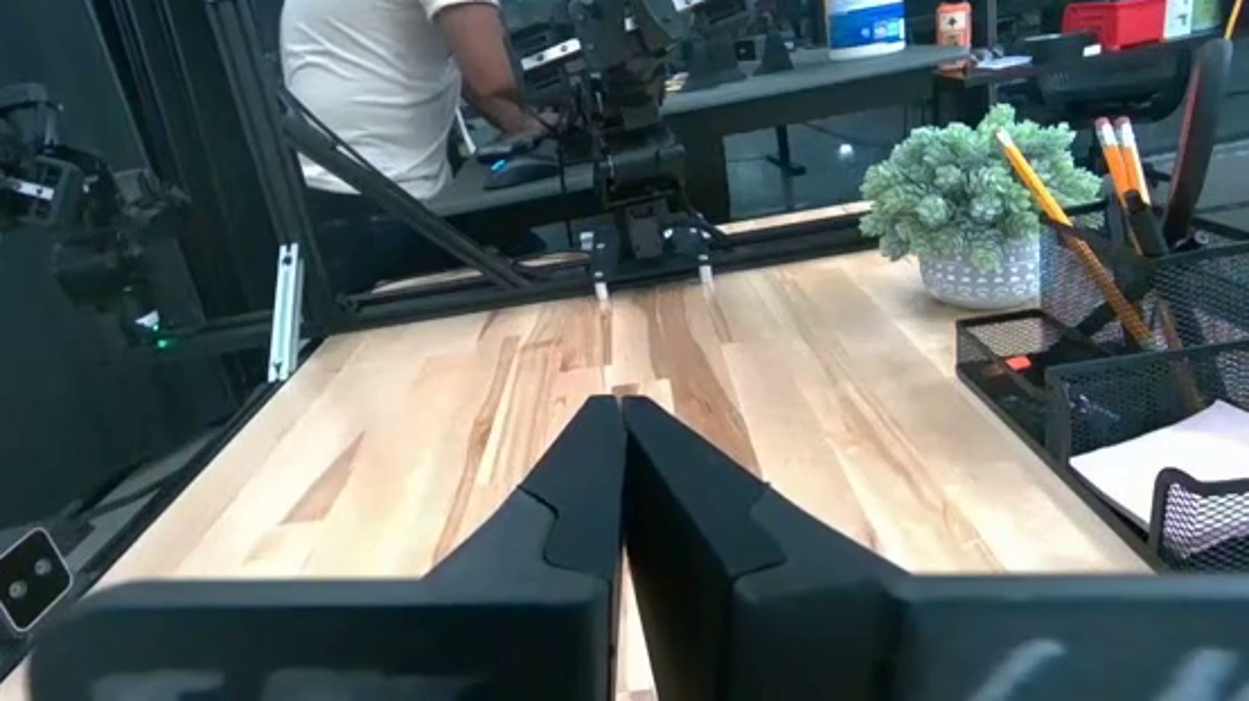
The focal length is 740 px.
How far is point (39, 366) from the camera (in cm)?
204.6
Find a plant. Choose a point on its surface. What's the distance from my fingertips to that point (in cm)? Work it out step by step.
Where the fingertips would meet: at (629, 423), depth ≈ 10.9 cm
Plant: at (954, 206), depth ≈ 50.3 cm
Forward = object depth − fingertip depth = 50.3 − 10.9 = 39.4 cm
Right of the fingertips ≈ 26.3 cm
Down from the fingertips ≈ -8.2 cm
Straight-line distance = √(forward² + right² + down²) = √(39.4² + 26.3² + (-8.2)²) = 48.1 cm
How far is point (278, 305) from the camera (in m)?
0.73
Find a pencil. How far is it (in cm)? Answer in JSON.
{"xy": [1029, 179], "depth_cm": 46.0}
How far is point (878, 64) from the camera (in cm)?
102.4
